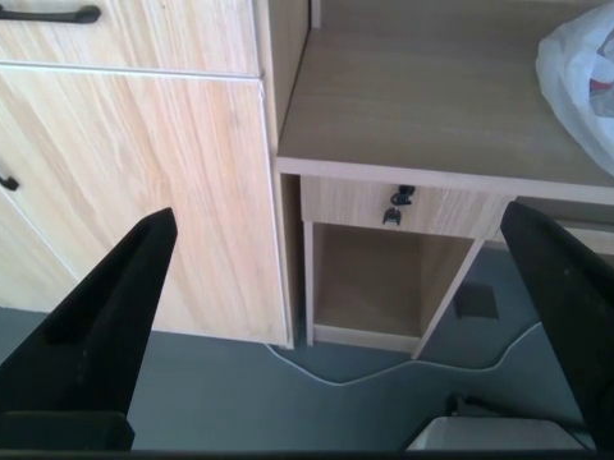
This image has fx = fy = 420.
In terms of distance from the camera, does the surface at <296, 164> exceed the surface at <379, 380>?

No

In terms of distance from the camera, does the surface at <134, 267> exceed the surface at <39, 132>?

No

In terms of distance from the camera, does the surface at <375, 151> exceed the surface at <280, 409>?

No

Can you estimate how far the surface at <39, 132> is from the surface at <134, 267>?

586 millimetres

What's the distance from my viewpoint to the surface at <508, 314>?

1204 millimetres

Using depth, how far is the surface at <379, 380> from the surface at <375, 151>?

739 millimetres

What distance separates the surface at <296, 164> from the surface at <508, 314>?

936 millimetres

